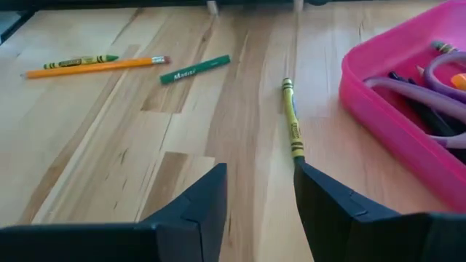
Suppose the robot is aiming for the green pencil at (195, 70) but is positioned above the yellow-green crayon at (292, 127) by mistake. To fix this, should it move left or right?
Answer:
left
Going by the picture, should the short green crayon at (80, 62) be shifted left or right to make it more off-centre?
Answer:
left
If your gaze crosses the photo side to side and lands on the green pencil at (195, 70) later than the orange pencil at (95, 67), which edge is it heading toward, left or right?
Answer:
right
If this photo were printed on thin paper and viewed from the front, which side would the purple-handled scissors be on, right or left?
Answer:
right
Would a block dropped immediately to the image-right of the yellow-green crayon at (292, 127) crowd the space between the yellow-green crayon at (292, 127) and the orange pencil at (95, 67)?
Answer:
no
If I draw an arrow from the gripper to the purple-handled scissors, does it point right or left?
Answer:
right
